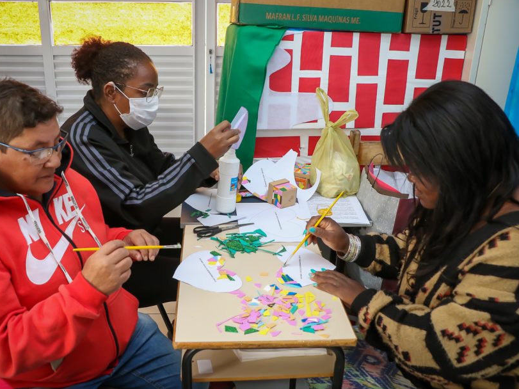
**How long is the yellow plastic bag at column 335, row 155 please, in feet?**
0.9 feet

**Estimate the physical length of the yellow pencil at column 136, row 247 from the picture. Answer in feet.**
0.7 feet

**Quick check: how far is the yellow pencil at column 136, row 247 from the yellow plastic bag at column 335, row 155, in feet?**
2.5 feet

